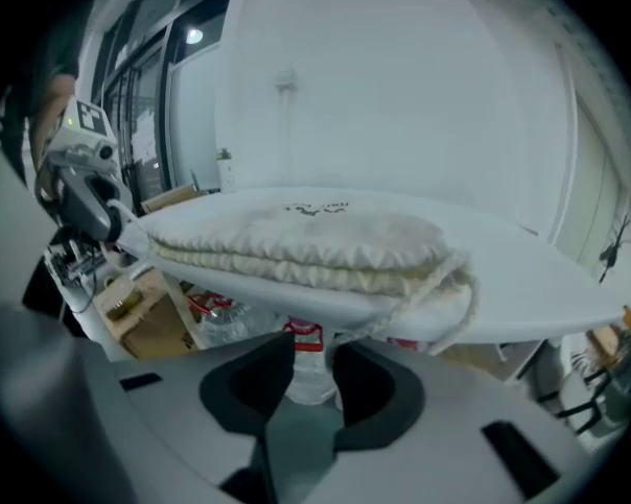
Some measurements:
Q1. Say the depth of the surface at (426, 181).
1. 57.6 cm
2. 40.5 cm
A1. 1.

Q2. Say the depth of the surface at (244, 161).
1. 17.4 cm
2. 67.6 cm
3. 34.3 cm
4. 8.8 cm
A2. 2.

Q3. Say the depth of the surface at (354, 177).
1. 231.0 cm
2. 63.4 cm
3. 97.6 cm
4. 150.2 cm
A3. 2.

